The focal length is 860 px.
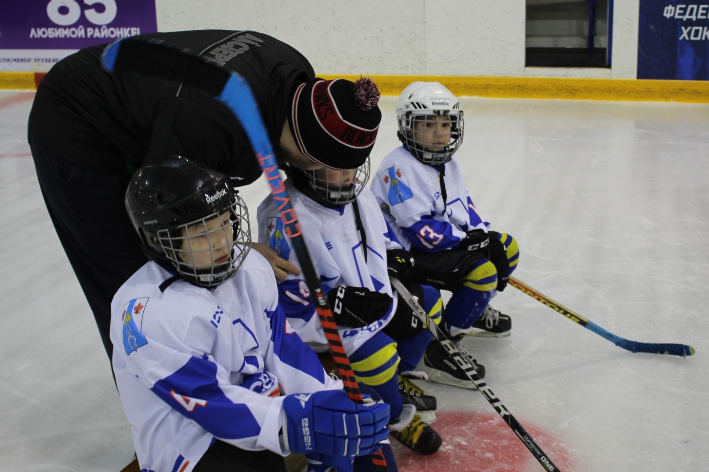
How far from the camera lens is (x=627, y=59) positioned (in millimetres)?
6603

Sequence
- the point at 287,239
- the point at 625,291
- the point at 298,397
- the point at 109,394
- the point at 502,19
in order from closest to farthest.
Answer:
1. the point at 298,397
2. the point at 287,239
3. the point at 109,394
4. the point at 625,291
5. the point at 502,19

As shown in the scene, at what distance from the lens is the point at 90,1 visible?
7.76 meters

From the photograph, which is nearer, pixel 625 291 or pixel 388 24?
pixel 625 291

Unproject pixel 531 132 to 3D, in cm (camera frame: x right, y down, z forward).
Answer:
(117, -69, 565)

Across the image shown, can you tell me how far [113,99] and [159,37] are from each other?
0.19 m

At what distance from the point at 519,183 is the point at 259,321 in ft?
9.76

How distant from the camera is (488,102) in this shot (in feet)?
22.3

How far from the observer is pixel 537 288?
10.4 ft

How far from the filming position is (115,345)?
1.60m

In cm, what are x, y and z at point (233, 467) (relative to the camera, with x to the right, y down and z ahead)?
(-22, 41, 154)

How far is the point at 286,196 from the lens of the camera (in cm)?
173

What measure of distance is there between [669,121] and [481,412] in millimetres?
4190

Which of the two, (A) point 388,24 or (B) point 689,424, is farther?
(A) point 388,24

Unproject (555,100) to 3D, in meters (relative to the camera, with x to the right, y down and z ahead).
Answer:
(1.60, -1.08, 6.79)

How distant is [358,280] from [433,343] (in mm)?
671

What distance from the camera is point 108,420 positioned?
2.39 m

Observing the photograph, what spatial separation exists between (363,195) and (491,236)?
60 centimetres

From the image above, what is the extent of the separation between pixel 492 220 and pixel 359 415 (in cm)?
248

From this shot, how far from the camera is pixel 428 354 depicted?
2633 millimetres

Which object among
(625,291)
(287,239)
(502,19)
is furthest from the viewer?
(502,19)

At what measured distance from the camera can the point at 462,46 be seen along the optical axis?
696cm

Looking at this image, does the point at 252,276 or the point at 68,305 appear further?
the point at 68,305
